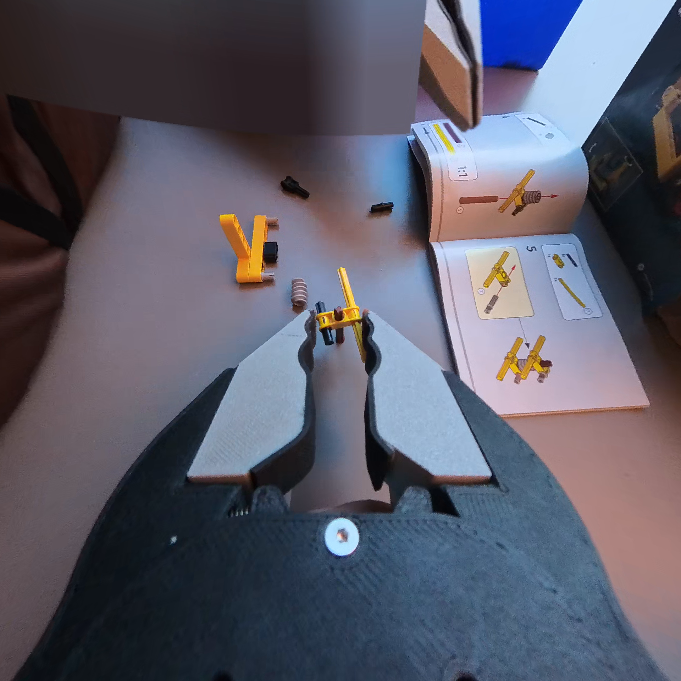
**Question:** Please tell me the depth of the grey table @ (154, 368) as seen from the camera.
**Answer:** 6.8 inches.

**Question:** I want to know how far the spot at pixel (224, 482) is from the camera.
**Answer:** 2.5 inches.

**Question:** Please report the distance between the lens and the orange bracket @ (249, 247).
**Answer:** 7.5 inches.

